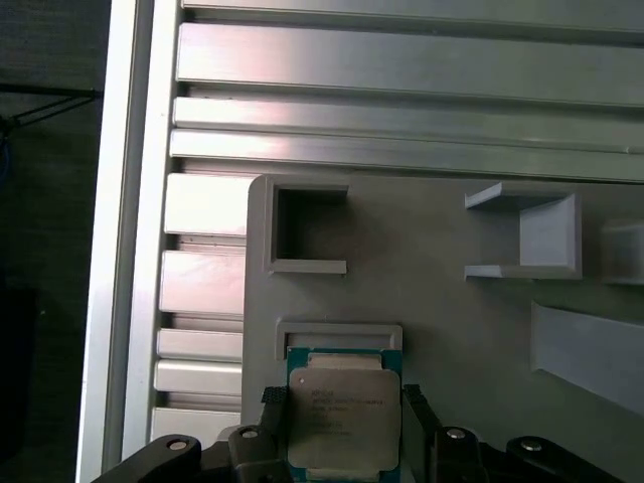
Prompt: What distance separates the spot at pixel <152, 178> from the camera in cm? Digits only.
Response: 21

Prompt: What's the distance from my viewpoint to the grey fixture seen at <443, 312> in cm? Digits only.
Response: 19

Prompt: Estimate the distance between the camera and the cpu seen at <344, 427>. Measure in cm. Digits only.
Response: 15

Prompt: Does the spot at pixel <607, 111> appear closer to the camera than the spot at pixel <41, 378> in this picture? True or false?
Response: true

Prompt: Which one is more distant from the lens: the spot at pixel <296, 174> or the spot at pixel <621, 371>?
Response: spot at pixel <296, 174>

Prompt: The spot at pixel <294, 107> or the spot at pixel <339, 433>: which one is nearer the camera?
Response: spot at pixel <339, 433>

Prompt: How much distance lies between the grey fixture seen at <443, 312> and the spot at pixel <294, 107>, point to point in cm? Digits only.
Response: 13

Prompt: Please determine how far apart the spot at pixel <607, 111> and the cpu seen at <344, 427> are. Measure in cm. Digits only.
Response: 21

